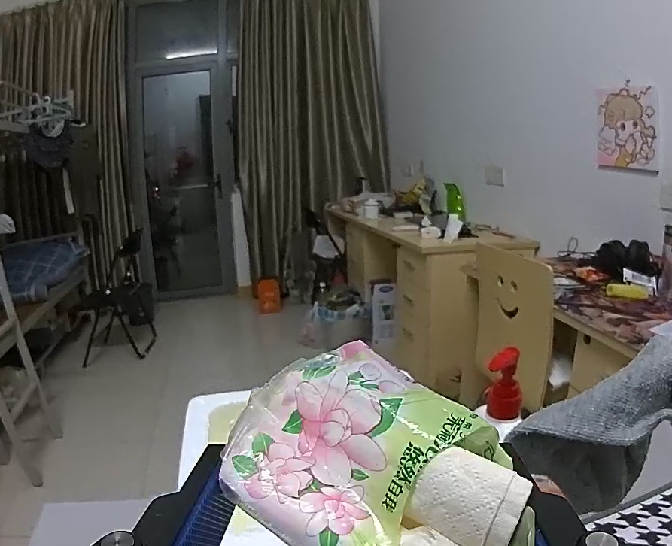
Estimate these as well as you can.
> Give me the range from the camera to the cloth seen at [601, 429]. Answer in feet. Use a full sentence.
The distance from the camera to the cloth seen at [601, 429] comes out to 0.4 ft.
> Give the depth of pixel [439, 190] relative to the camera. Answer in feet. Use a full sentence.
From the viewpoint of this photo, pixel [439, 190] is 9.6 ft away.
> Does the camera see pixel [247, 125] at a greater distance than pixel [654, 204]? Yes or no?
Yes
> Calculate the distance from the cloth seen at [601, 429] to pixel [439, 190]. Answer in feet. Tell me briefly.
Straight-line distance, the cloth seen at [601, 429] to pixel [439, 190]: 9.5 ft.
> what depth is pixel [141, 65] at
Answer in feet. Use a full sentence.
From the look of it, pixel [141, 65] is 11.1 ft from the camera.
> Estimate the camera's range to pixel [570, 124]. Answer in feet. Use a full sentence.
From the look of it, pixel [570, 124] is 5.4 ft from the camera.
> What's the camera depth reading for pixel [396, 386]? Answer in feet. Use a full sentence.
From the viewpoint of this photo, pixel [396, 386] is 0.3 ft away.
